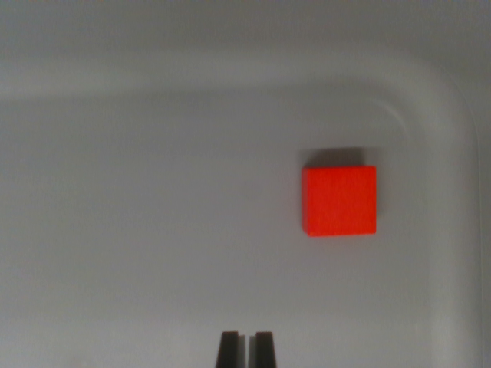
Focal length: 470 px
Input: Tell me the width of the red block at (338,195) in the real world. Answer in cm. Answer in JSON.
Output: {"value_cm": 4.7}
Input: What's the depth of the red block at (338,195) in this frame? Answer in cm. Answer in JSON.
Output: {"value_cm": 29.8}
